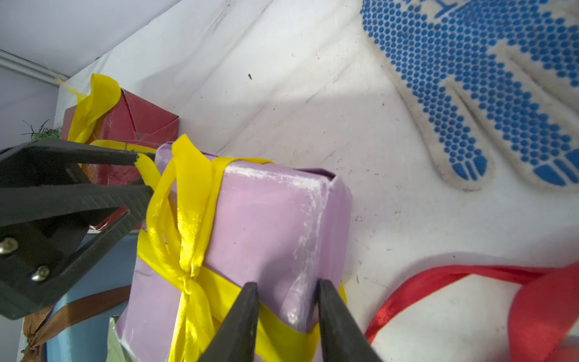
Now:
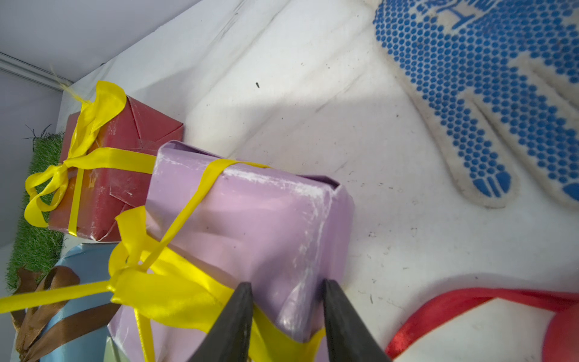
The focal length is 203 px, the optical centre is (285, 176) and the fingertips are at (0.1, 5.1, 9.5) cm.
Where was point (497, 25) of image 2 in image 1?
[478, 13]
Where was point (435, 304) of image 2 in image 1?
[415, 281]
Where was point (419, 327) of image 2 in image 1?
[400, 302]
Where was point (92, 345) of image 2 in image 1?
[95, 328]
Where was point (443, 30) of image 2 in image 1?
[426, 18]
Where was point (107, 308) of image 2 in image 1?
[110, 294]
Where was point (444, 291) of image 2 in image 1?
[424, 269]
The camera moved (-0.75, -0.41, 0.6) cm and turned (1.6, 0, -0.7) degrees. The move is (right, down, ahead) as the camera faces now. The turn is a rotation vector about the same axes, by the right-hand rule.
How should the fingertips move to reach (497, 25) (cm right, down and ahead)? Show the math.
In image 1: (478, 13)
Lens distortion: small
With the camera's turn undone = (478, 13) rotated by (-1.6, 0, 0.7) degrees = (476, 24)
Disparity in x = 476 - 497 = -21 px
Pixels from centre = 476 - 285 = 191 px
Depth = (focal length · move right - pixels from centre · move ahead) / disparity = (203 · (-0.75) - 191 · 0.6) / (-21) = (-152.25 - 114.6) / (-21) = -266.85 / (-21) = 12.7 cm
Right of the camera ≈ 13.3 cm
Down from the camera ≈ -8.8 cm
Offset = (right, down, depth) - fingertips = (13.3, -8.8, 12.7) - (0.1, 5.1, 9.5) = (13.2, -13.9, 3.2) cm
Would closing now pinch that exact spot? no
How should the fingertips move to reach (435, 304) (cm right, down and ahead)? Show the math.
In image 1: (415, 281)
Lens distortion: small
With the camera's turn undone = (415, 281) rotated by (-1.6, 0, 0.7) degrees = (416, 290)
Disparity in x = 416 - 435 = -19 px
Pixels from centre = 416 - 285 = 131 px
Depth = (focal length · move right - pixels from centre · move ahead) / disparity = (203 · (-0.75) - 131 · 0.6) / (-19) = (-152.25 - 78.6) / (-19) = -230.85 / (-19) = 12.2 cm
Right of the camera ≈ 9.0 cm
Down from the camera ≈ 7.2 cm
Offset = (right, down, depth) - fingertips = (9.0, 7.2, 12.2) - (0.1, 5.1, 9.5) = (8.9, 2.1, 2.7) cm
Would closing now pinch that exact spot? no
